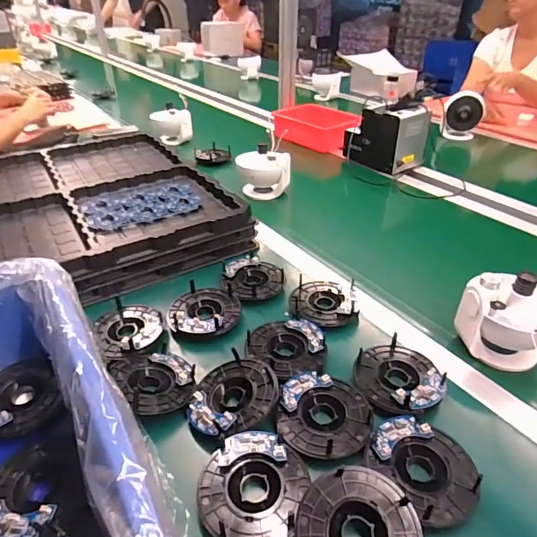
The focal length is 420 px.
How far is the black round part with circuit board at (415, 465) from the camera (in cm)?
39.9
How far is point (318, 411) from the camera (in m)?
0.44
